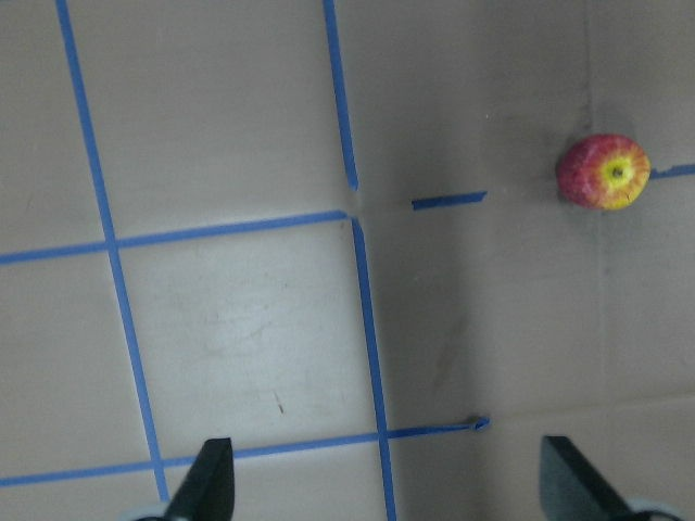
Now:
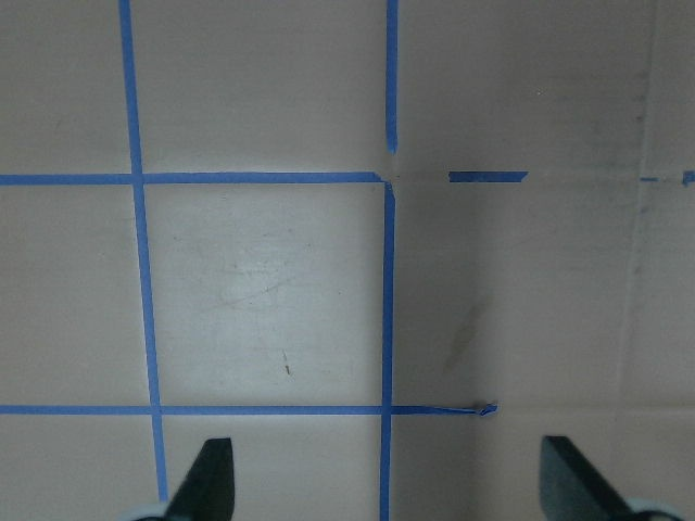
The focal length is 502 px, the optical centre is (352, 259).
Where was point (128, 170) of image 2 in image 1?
[102, 238]
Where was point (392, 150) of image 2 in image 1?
[354, 187]
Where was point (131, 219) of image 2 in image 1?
[111, 284]
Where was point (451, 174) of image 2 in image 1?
[413, 202]
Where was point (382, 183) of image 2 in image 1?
[349, 219]
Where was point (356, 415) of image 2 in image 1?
[354, 444]
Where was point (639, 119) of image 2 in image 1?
[586, 127]
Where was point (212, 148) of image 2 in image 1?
[180, 206]
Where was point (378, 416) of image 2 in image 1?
[375, 442]
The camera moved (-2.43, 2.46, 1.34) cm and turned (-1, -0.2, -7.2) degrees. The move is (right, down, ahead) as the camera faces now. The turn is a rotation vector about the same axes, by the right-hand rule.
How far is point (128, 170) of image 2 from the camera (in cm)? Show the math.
In image 1: (102, 238)
Lens distortion: small
Without the rotation = (102, 238) rotated by (1, 0.2, 7.2) degrees = (109, 198)
Parallax in y = 198 - 170 = 28 px
Pixels from centre = 198 - 259 = -61 px
Depth = (focal length * move down - pixels from centre * move ahead) / parallax = (502 * 2.46 - (-61) * 1.34) / 28 = (1234.92 - (-81.74)) / 28 = 1316.66 / 28 = 47.0 cm
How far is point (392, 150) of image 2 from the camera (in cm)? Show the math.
In image 1: (354, 187)
Lens distortion: small
Without the rotation = (354, 187) rotated by (1, 0.2, 7.2) degrees = (365, 179)
Parallax in y = 179 - 150 = 29 px
Pixels from centre = 179 - 259 = -80 px
Depth = (focal length * move down - pixels from centre * move ahead) / parallax = (502 * 2.46 - (-80) * 1.34) / 29 = (1234.92 - (-107.2)) / 29 = 1342.12 / 29 = 46.3 cm
